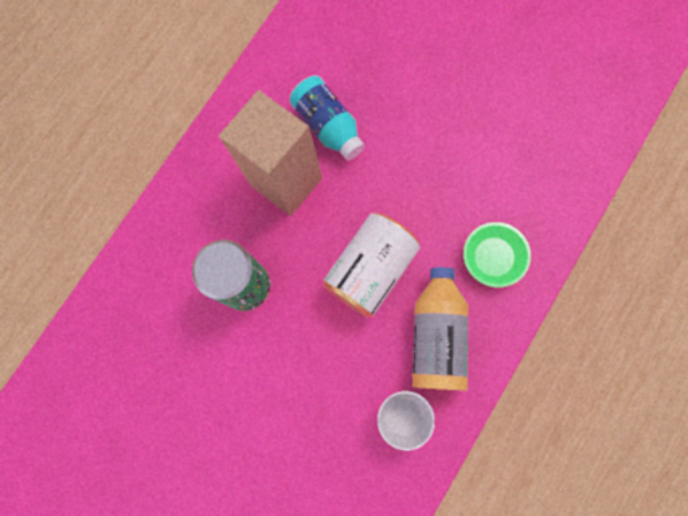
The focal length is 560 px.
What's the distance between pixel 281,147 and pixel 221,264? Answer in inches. 5.6
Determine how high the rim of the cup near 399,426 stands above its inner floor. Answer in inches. 2.2
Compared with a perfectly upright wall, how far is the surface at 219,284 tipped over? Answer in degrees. 90
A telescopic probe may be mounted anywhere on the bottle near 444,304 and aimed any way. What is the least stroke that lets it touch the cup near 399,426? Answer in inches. 0.3
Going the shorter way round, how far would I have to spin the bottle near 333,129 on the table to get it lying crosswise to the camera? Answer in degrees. 53
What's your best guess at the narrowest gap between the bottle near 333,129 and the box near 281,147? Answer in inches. 1.2
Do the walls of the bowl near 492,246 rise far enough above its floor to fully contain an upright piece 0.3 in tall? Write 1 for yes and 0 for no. 1
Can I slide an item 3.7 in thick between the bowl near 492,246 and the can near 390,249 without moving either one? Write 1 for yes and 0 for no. 0
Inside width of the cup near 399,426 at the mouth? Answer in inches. 2.4
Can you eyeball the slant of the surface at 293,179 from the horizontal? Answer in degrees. 90
